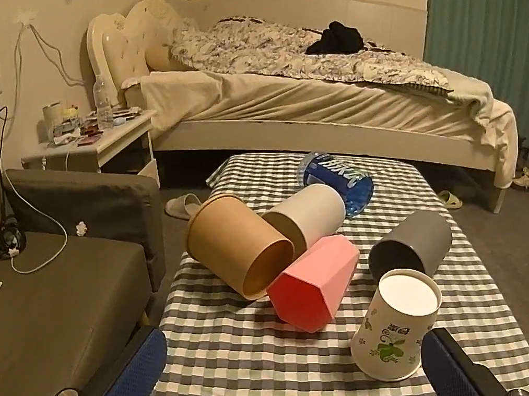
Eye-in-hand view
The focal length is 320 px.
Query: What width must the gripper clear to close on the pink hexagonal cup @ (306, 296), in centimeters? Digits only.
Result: 5.6
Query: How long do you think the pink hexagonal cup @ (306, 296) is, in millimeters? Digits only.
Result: 106
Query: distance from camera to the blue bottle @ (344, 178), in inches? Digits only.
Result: 17.3
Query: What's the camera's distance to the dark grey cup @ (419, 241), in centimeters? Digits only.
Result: 31.6
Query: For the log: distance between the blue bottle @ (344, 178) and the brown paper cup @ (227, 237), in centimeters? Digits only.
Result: 20.8
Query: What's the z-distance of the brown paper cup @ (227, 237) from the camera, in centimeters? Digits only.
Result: 30.4
